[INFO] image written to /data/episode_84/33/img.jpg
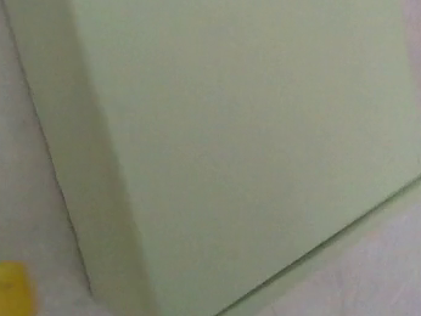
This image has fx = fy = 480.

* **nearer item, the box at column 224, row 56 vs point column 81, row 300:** box at column 224, row 56
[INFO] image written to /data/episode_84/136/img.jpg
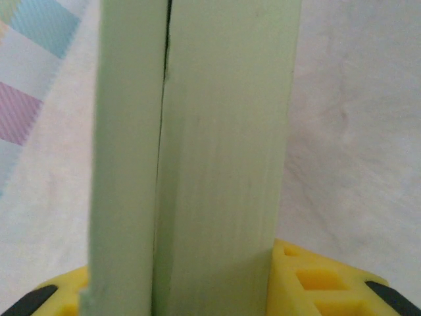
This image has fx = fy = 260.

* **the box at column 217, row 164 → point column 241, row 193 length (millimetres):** 11
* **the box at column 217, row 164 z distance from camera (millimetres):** 70
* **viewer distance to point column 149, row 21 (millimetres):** 59
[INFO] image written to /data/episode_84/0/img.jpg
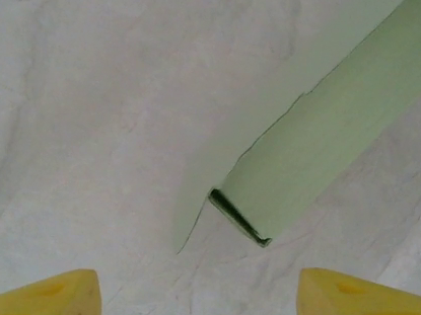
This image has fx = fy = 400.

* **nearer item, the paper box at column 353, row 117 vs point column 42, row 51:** paper box at column 353, row 117
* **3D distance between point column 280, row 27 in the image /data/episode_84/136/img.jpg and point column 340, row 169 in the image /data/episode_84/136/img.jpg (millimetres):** 135
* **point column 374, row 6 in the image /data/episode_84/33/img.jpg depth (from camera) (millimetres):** 124
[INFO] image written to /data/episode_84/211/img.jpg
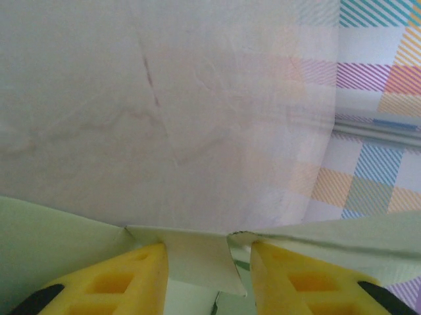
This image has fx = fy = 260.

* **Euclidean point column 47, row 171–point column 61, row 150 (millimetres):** 6
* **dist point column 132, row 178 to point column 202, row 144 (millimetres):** 44
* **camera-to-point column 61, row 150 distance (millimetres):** 66
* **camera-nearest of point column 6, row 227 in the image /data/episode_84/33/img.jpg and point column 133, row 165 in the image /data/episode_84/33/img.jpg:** point column 133, row 165 in the image /data/episode_84/33/img.jpg
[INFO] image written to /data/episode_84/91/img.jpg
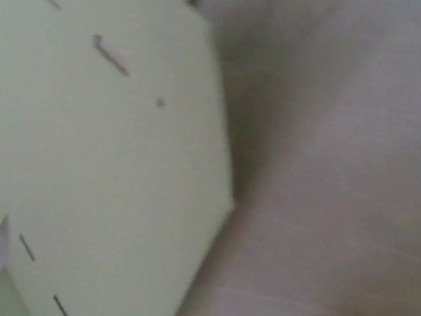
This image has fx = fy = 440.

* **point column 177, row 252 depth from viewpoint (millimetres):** 134
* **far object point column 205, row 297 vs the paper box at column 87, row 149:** paper box at column 87, row 149
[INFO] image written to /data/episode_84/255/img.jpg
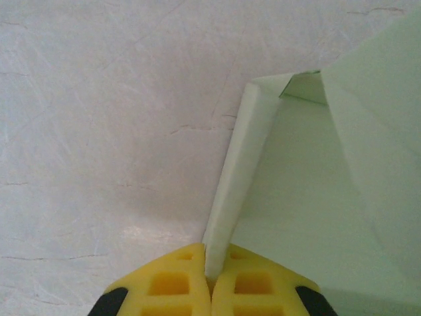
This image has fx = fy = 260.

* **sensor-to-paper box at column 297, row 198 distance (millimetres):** 108
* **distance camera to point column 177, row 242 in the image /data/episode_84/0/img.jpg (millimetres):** 252
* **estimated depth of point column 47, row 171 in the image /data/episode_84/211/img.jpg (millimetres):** 64
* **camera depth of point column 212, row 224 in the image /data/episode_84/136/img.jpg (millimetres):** 70
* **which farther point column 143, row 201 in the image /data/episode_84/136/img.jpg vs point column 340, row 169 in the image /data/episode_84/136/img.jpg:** point column 340, row 169 in the image /data/episode_84/136/img.jpg
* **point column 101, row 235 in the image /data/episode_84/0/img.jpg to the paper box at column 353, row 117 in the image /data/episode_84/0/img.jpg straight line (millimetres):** 171
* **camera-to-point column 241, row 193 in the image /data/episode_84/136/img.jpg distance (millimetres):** 72
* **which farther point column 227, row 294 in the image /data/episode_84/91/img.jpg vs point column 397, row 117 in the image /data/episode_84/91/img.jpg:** point column 227, row 294 in the image /data/episode_84/91/img.jpg
